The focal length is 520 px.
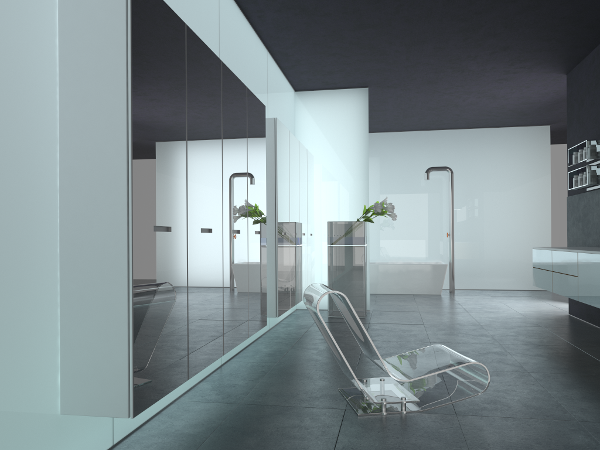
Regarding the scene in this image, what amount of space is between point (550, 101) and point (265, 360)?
25.7 ft

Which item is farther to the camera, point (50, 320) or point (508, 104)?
point (508, 104)

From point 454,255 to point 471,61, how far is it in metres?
5.06

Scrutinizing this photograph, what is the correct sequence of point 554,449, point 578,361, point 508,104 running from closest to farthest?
point 554,449
point 578,361
point 508,104

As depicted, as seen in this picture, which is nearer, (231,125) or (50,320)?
(50,320)

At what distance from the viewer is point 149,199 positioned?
107 inches

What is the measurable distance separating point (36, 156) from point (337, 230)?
5.91 metres

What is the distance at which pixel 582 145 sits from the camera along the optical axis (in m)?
7.05

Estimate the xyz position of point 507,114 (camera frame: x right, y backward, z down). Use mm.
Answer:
(4333, -10838, -2540)

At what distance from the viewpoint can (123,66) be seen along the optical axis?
8.36ft

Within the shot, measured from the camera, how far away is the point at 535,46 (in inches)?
275

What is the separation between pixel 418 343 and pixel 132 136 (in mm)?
4480

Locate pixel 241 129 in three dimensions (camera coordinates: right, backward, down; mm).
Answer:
(-497, -4381, -899)

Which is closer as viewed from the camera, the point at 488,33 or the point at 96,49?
the point at 96,49

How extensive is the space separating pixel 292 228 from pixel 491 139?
7.46 m

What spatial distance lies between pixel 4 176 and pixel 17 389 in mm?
946

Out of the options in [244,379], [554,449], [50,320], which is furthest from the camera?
[244,379]

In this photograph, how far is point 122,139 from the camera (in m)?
2.55

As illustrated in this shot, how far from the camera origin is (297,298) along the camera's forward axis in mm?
6896

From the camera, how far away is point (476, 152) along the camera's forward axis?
1214 centimetres

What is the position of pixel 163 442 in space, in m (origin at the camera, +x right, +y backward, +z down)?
(-0.83, -3.16, 1.25)

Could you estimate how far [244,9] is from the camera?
5777 mm

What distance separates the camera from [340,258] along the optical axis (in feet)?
26.4
